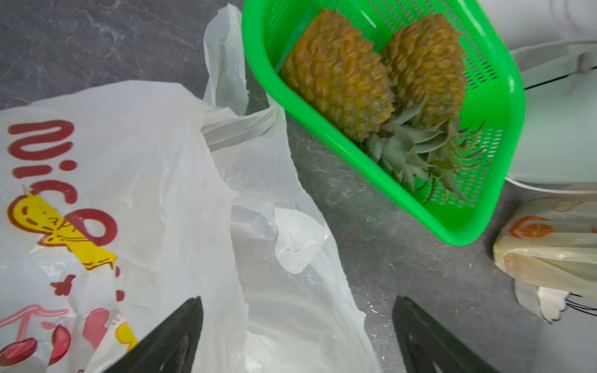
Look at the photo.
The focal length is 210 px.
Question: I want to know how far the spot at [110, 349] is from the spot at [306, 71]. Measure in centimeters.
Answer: 27.7 centimeters

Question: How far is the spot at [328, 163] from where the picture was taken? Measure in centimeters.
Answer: 30.6 centimeters

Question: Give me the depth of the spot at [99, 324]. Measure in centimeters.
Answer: 16.4 centimeters

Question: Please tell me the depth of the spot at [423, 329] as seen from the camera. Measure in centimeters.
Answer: 7.2 centimeters

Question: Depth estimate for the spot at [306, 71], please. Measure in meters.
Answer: 0.202 meters

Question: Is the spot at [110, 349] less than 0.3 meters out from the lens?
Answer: yes

